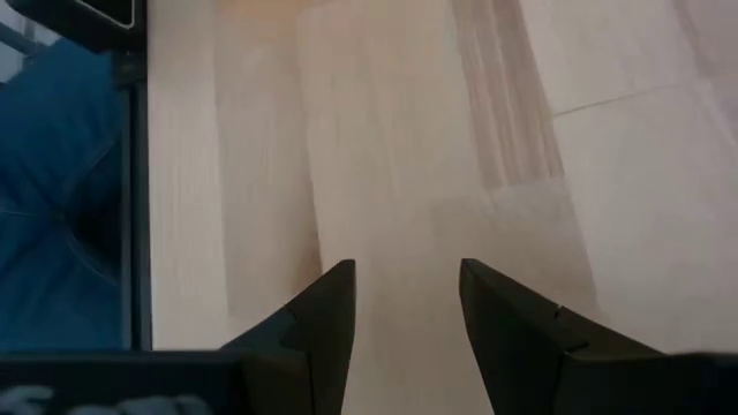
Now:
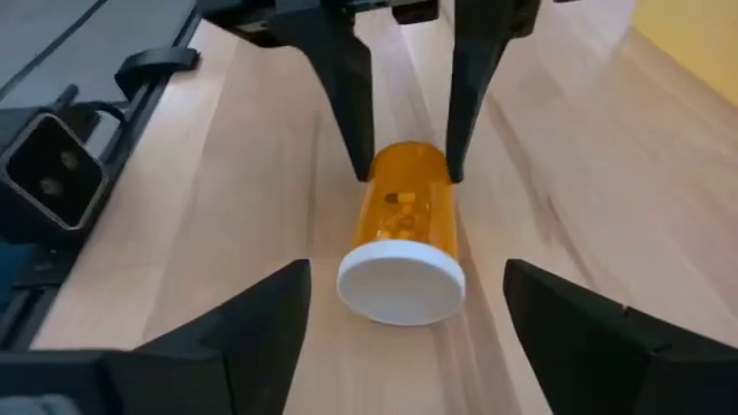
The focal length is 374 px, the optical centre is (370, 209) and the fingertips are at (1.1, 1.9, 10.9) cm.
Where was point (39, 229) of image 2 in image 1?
[105, 33]
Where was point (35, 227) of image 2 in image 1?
[100, 32]
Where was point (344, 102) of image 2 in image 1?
out of view
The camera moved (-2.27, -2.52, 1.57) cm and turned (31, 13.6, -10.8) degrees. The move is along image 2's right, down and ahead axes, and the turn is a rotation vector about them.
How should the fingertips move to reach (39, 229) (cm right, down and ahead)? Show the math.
In image 1: (105, 33)
Lens distortion: too large to triangulate
Depth by eye ≈ 16.2 cm
Right of the camera ≈ -14.5 cm
Down from the camera ≈ 0.9 cm
From the fingertips = (right, down, depth) - fingertips = (-14.5, 0.9, 16.2) - (1.1, 1.9, 10.9) = (-15.6, -1.0, 5.3) cm
If I closed now, would that point be between the fingertips? no
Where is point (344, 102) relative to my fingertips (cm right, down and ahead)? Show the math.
In image 1: out of view, so can't triangulate
Depth by eye ≈ 16.6 cm
Right of the camera = (x - centre x) · depth / focal length = (344 - 370) · 16.6 / 374 = -1.2 cm
Down from the camera = (y - centre y) · depth / focal length = (102 - 209) · 16.6 / 374 = -4.7 cm
From the fingertips = (right, down, depth) - fingertips = (-1.2, -4.7, 16.6) - (1.1, 1.9, 10.9) = (-2.3, -6.6, 5.7) cm
If I closed now, would that point be between the fingertips? no
